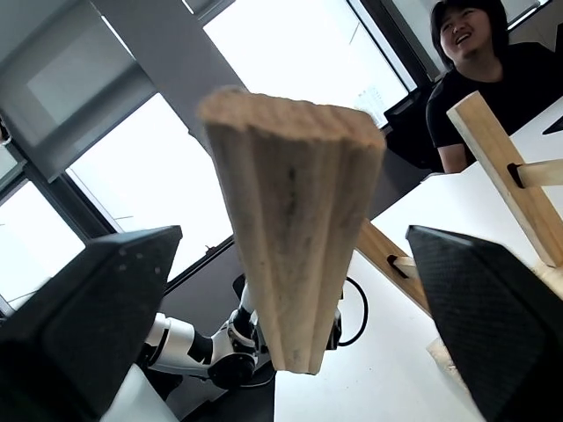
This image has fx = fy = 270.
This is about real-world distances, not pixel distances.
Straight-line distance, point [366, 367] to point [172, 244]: 39.2 centimeters.
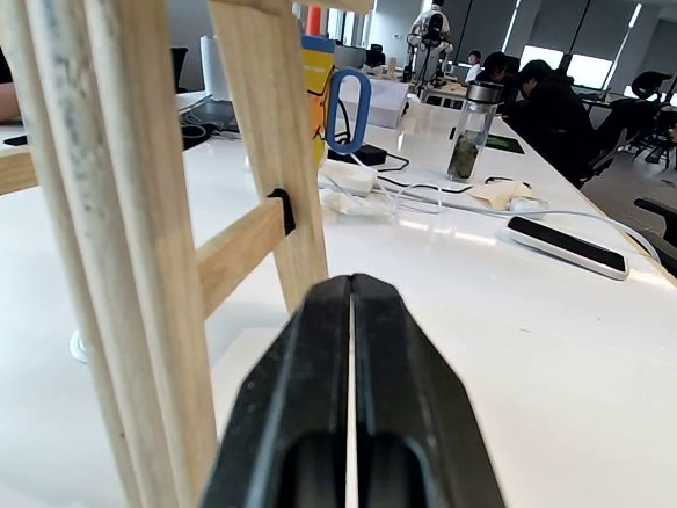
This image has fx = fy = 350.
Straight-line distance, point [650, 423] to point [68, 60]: 36.3 centimeters.
